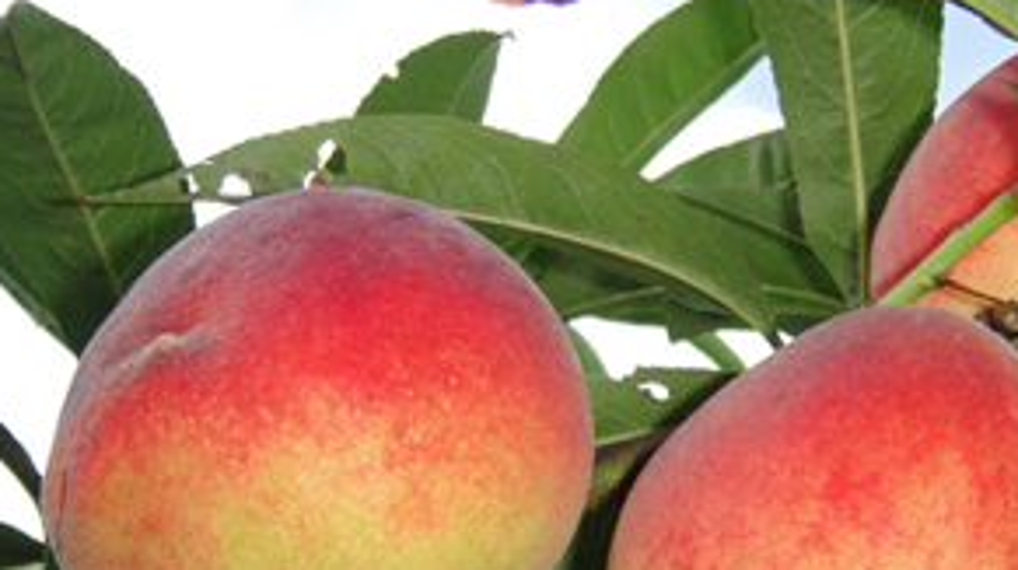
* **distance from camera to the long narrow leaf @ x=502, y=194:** 284 millimetres
